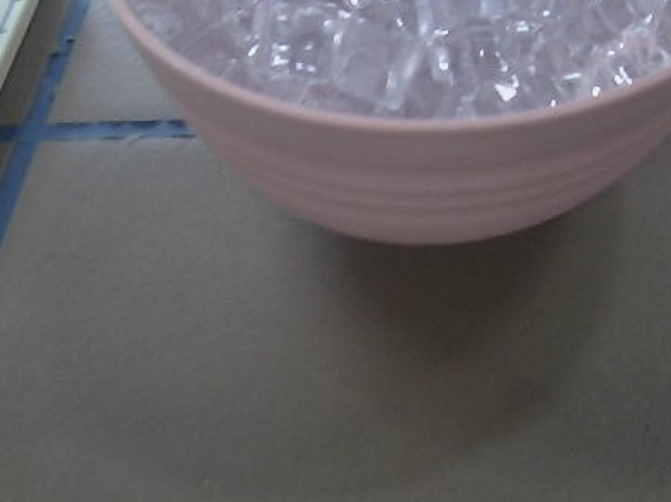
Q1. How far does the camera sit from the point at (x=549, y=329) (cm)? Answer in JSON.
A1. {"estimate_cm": 26.5}

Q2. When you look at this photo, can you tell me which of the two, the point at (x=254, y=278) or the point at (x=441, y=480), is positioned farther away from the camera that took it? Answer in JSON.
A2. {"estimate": "point at (x=254, y=278)"}

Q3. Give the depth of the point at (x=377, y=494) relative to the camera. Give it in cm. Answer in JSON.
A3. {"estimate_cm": 23.5}

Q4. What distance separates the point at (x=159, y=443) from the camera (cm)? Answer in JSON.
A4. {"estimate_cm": 25.2}

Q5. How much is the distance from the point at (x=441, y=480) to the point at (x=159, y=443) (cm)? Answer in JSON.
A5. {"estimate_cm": 9.0}

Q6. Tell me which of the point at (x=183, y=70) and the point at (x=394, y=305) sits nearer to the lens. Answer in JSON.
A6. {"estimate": "point at (x=183, y=70)"}

